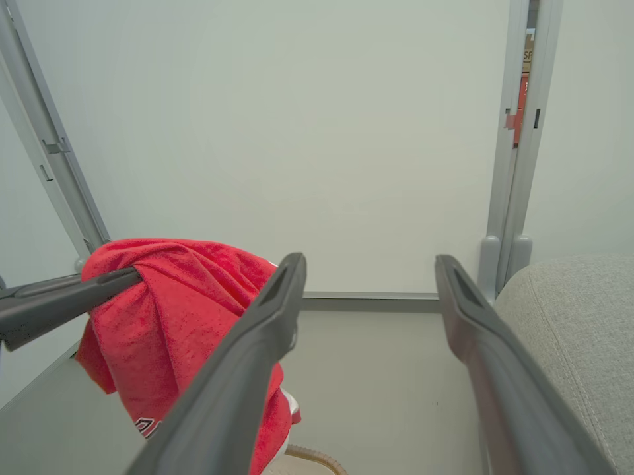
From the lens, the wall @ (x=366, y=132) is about 64 cm away.
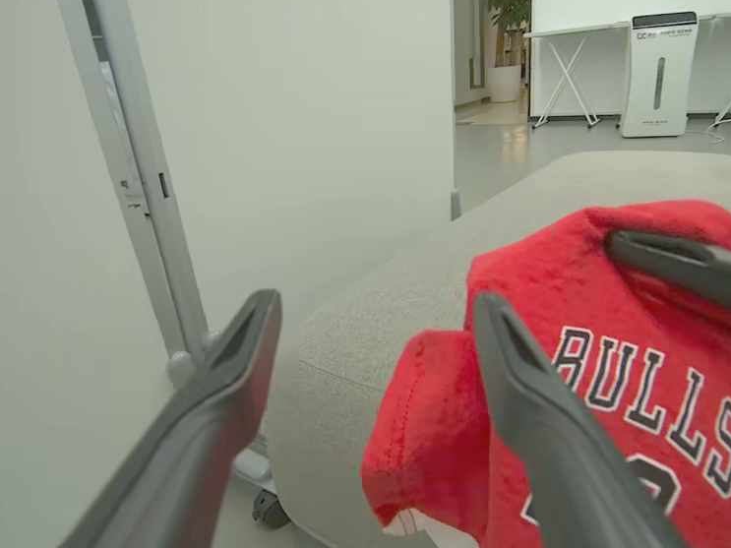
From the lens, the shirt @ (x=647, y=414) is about 14 cm away.
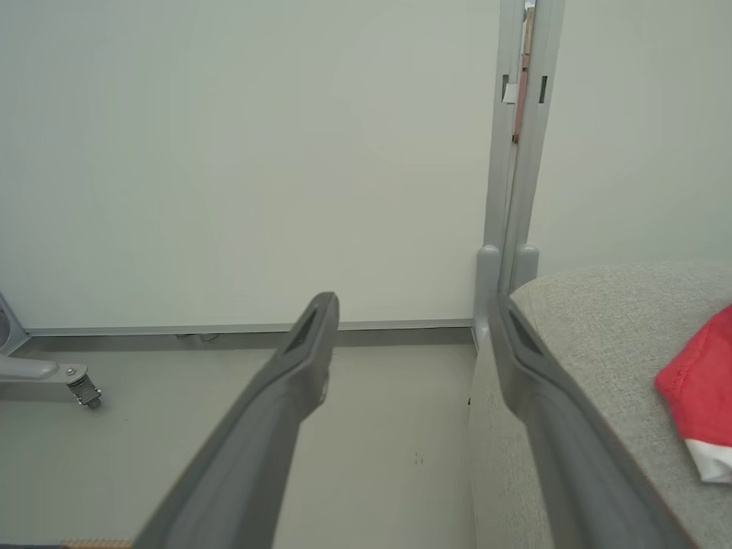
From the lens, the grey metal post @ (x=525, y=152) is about 55 cm away.
